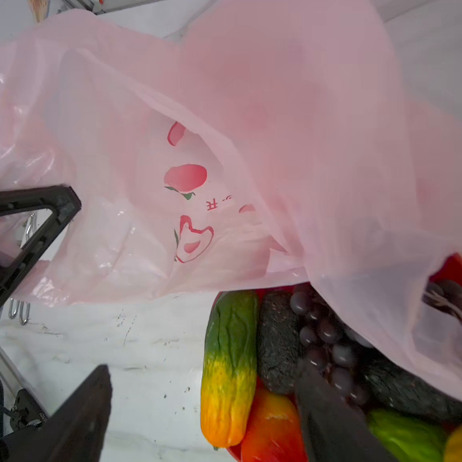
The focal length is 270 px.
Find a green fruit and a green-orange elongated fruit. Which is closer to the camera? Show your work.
Green fruit: at (412, 439), depth ≈ 17.9 cm
Green-orange elongated fruit: at (228, 380), depth ≈ 22.4 cm
Comparison: 17.9 < 22.4
Closer to the camera: green fruit
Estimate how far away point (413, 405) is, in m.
0.185
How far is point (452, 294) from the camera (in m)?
0.168
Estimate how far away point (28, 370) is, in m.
0.519
